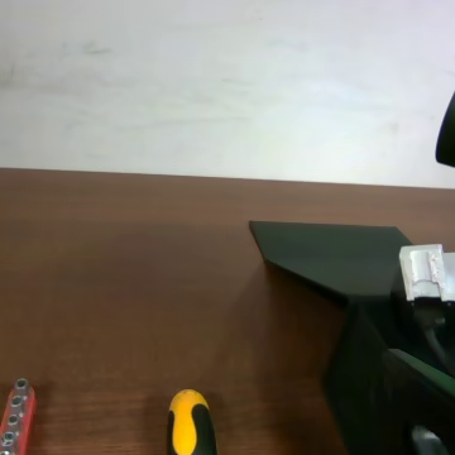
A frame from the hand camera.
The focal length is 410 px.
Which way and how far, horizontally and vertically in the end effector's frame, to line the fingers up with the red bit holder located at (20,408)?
0.101 m left; 0.140 m down
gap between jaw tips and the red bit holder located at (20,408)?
approximately 0.203 m
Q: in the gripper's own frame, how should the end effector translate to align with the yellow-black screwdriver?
0.005 m right; 0.136 m down
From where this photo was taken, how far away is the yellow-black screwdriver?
approximately 0.234 m
